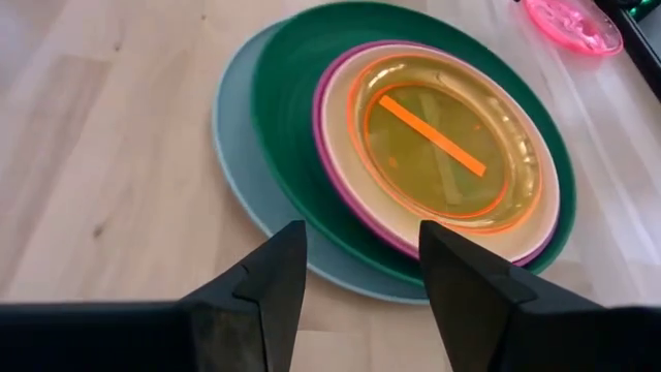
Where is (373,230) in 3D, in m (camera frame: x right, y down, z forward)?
(0.024, 0.025, 0.187)

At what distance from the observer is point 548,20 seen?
17.85 inches

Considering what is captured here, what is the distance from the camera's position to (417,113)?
10.30 inches

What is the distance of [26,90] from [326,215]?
0.694 ft

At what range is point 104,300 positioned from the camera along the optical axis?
170 mm

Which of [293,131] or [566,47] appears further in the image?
[566,47]

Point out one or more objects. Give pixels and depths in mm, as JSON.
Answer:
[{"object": "small orange plate", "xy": [447, 140], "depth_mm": 258}]

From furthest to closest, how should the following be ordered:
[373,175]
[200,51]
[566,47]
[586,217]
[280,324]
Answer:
1. [566,47]
2. [586,217]
3. [200,51]
4. [373,175]
5. [280,324]

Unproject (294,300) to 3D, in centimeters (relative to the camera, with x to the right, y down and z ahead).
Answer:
(-0.9, 2.9, 8.5)

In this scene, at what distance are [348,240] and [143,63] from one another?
20.4cm

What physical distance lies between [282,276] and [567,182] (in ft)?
0.855

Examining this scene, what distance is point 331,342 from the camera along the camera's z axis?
0.190 m

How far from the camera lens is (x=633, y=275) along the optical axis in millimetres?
279

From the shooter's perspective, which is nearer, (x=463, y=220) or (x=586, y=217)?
(x=463, y=220)

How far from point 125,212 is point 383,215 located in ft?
0.491

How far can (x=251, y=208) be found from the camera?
0.196 m

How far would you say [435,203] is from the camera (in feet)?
0.743

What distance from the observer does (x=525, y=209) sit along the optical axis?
0.229m
